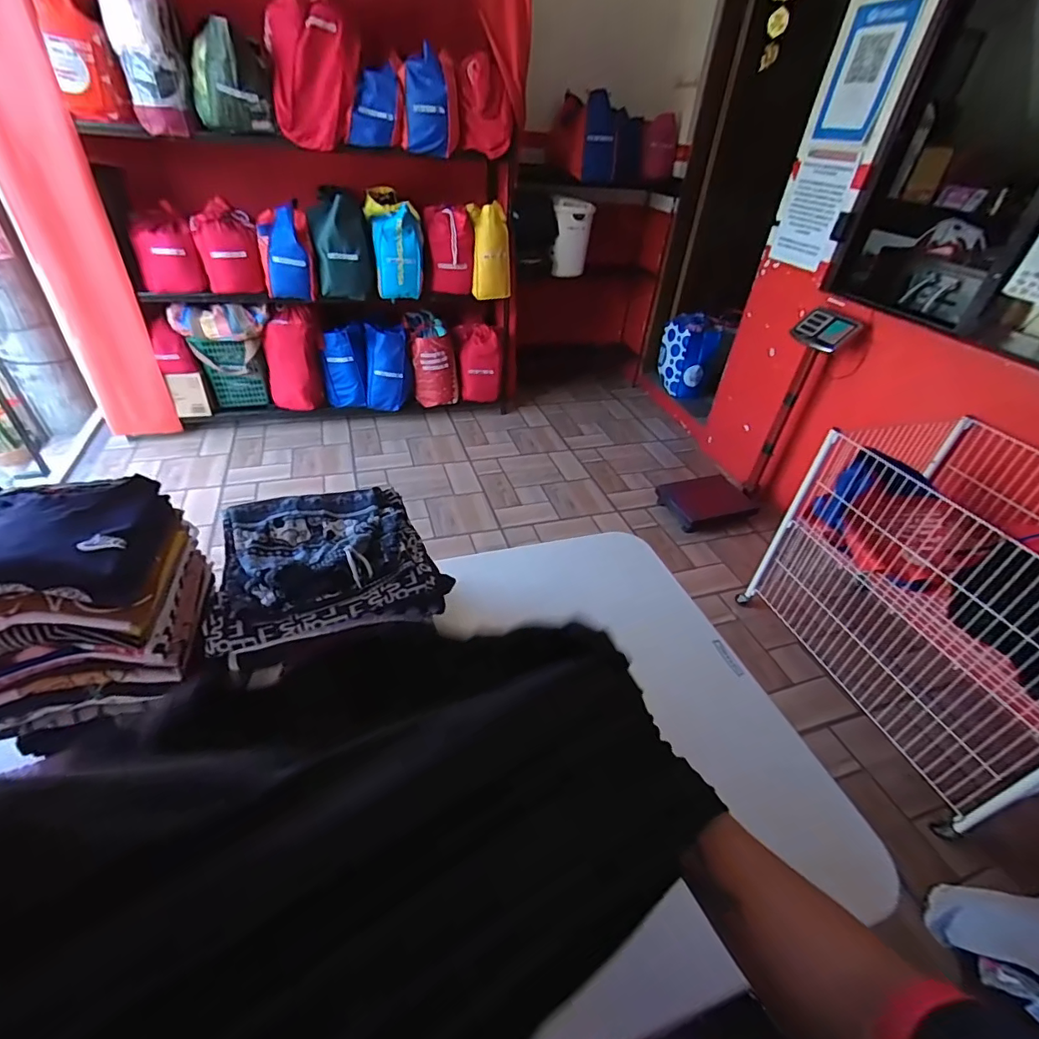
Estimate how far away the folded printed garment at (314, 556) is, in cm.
71.0
